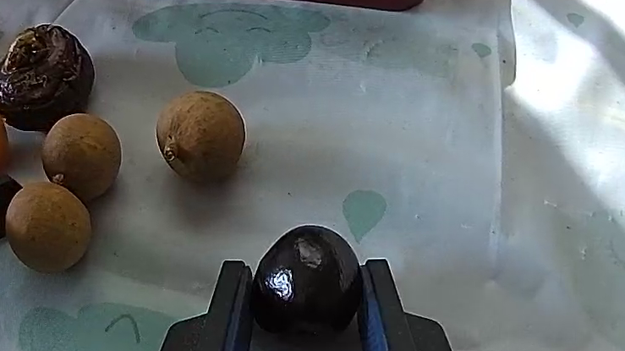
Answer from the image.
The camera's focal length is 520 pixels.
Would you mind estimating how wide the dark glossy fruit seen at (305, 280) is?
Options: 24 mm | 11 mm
24 mm
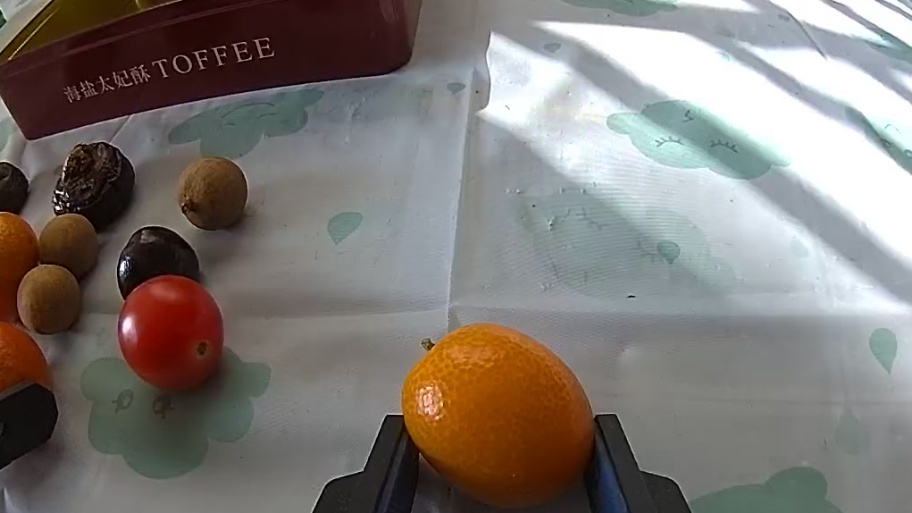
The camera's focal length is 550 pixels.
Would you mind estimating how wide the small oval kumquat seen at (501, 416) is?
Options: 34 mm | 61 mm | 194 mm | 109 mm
34 mm
